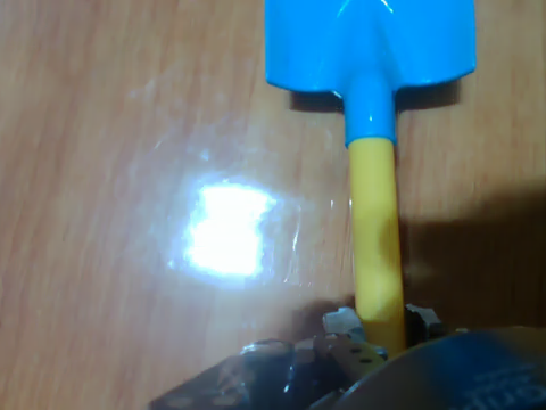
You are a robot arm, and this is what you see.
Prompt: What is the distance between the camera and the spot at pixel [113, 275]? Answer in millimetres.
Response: 264 mm

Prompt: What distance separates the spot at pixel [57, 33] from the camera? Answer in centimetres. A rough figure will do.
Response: 27 cm

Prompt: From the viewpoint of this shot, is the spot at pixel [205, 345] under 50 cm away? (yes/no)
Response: Yes

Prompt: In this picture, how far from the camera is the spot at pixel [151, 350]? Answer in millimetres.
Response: 260 mm

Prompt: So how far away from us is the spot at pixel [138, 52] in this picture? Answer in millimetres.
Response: 268 mm

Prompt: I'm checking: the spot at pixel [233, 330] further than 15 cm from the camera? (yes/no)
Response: Yes

